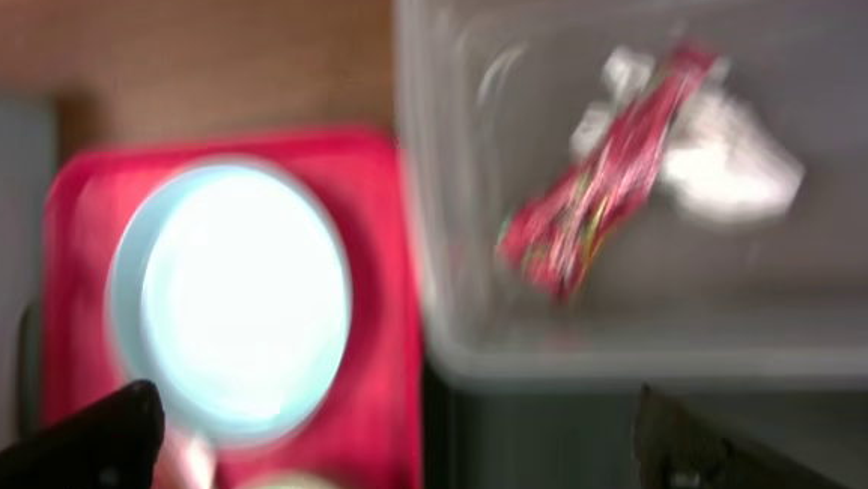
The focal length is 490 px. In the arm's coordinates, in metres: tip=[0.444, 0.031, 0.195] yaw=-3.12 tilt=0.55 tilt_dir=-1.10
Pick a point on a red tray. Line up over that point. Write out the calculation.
Red tray: pixel (355, 446)
Going straight down, the gripper lands at: (464, 327)
Gap right in the image ≈ -0.081 m
Gap up in the image ≈ -0.093 m
Image right, in the arm's axes = (cos(yaw), sin(yaw)) = (cos(-3.12), sin(-3.12)) = (-1.000, -0.022)
Image up, in the arm's axes = (-sin(yaw), cos(yaw)) = (0.022, -1.000)
Move = gap right × image right + gap up × image up = -0.081 × (-1.000, -0.022) + (-0.093) × (0.022, -1.000) = (0.079, 0.095) m
Target = tip + move = (0.444, 0.031) + (0.079, 0.095) = (0.523, 0.126) m
Distance to move = √(0.079² + 0.095²) = 0.124 m
Lined up before moving (within 0.02 m)? 0.124 ≥ 0.02, so no
